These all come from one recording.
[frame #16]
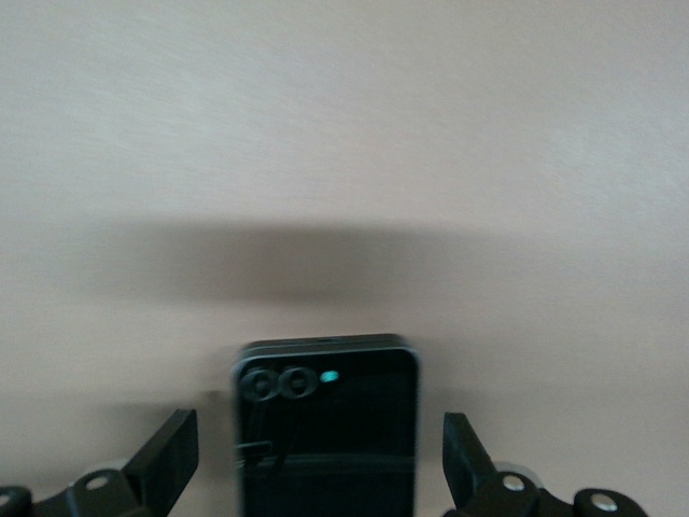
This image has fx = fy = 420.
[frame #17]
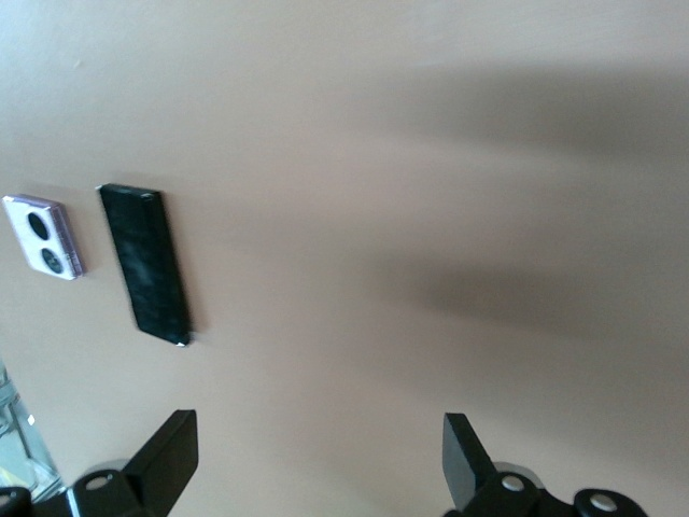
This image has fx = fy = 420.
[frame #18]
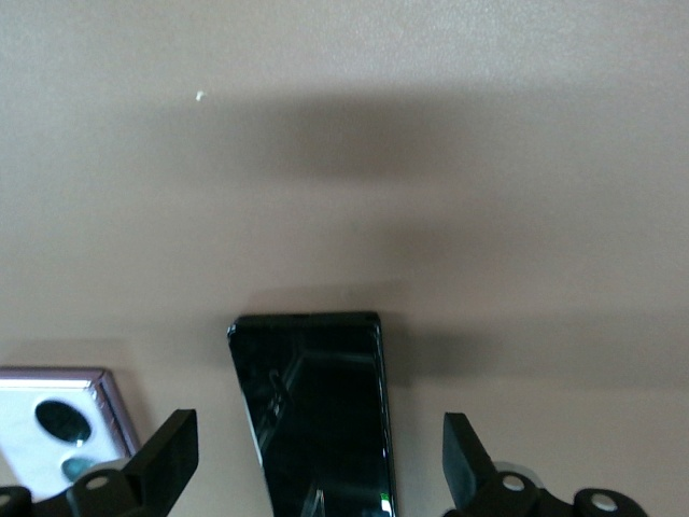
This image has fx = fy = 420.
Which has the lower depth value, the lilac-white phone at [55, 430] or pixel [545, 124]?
pixel [545, 124]

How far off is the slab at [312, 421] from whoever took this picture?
20.7 centimetres

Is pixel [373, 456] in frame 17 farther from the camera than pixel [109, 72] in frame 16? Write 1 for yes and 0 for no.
1

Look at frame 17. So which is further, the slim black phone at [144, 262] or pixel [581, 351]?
the slim black phone at [144, 262]

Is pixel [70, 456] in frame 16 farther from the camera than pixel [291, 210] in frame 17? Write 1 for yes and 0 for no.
0

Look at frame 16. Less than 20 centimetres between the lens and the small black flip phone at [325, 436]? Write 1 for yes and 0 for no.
1

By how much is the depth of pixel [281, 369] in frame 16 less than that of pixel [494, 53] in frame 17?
6.2 centimetres

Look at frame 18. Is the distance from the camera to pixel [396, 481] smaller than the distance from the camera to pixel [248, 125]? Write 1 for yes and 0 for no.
0

